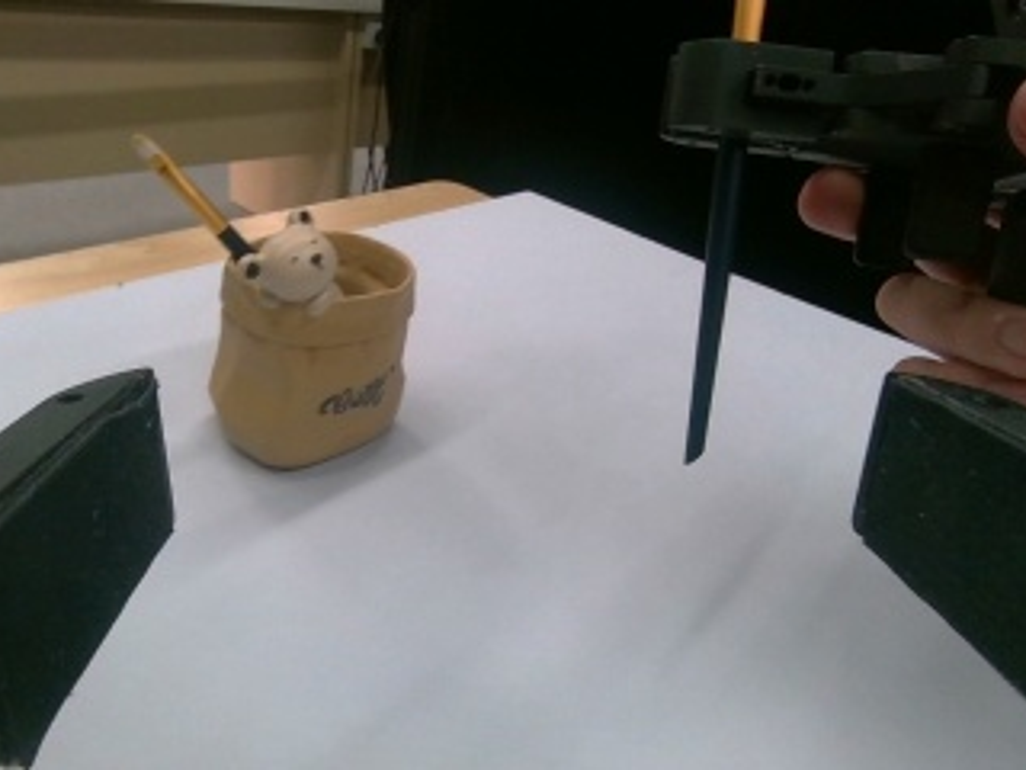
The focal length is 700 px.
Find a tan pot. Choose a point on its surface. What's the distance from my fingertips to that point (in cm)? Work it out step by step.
Where the fingertips would meet: pixel (498, 431), depth ≈ 11.4 cm
Tan pot: pixel (309, 376), depth ≈ 26.7 cm
Ahead = object depth − fingertip depth = 26.7 − 11.4 = 15.3 cm
Right of the fingertips ≈ -5.9 cm
Down from the fingertips ≈ -1.1 cm
Total distance = √(ahead² + right² + down²) = √(15.3² + (-5.9)² + (-1.1)²) = 16.4 cm
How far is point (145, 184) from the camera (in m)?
2.46
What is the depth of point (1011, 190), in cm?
18.9
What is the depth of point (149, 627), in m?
0.22
